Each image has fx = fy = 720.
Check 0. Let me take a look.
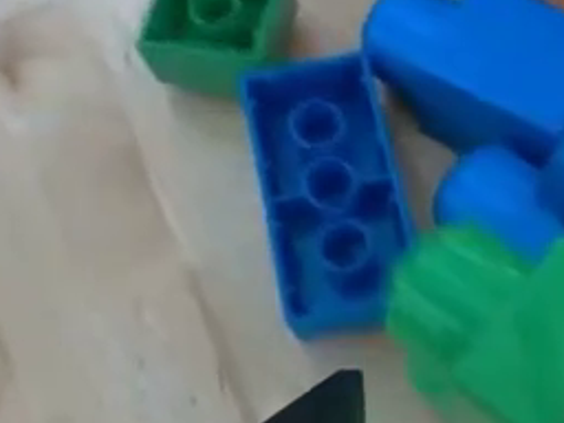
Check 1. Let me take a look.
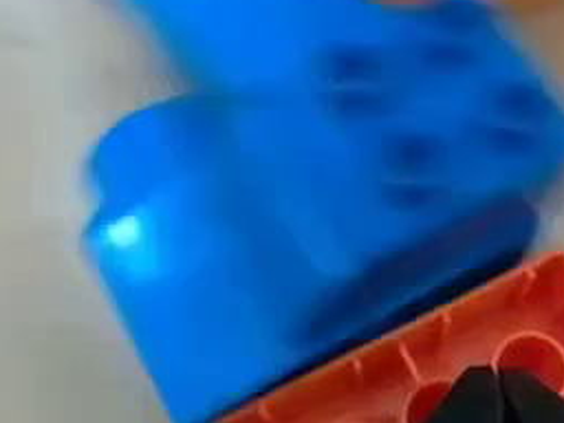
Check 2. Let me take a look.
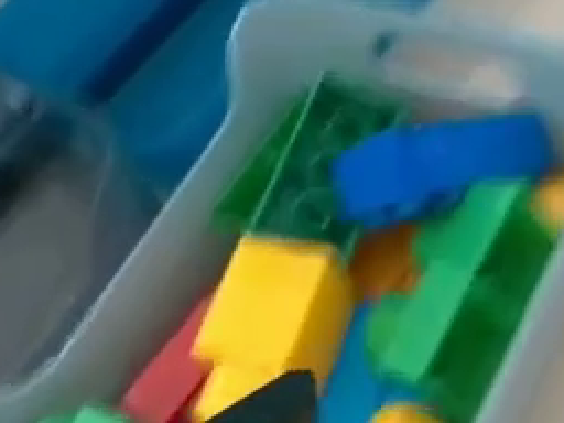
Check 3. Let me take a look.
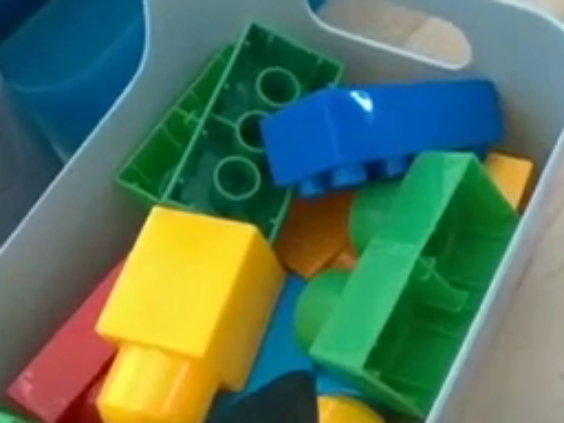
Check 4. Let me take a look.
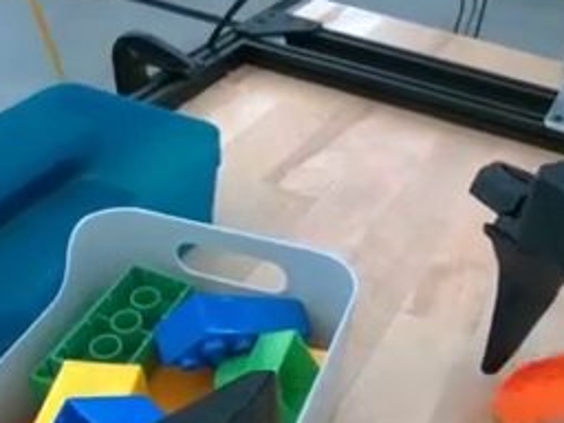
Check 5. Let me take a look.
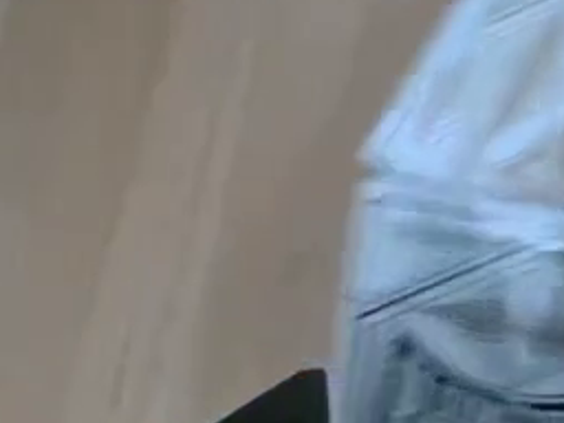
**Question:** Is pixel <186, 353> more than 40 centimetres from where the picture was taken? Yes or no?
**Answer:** no

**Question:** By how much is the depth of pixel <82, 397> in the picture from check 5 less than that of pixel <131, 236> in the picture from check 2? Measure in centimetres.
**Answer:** 15.6 centimetres

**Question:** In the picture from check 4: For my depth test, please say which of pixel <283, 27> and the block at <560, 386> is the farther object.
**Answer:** pixel <283, 27>

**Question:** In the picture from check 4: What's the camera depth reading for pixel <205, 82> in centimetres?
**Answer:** 63.6 centimetres

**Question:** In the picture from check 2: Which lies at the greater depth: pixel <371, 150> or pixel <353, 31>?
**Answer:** pixel <353, 31>

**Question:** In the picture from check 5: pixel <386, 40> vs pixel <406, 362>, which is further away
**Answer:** pixel <386, 40>

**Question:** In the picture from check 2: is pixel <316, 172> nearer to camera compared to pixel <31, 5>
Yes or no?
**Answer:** yes

